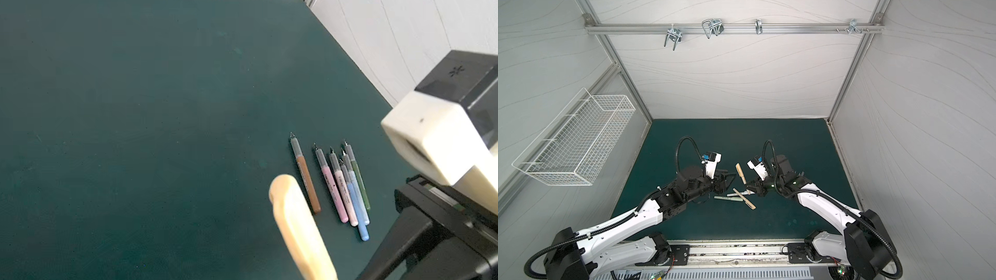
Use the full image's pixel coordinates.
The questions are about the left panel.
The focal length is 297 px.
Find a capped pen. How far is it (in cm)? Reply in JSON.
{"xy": [301, 239], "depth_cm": 10.8}
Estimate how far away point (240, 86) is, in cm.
46.5
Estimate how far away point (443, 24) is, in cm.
59.7
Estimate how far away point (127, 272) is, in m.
0.262
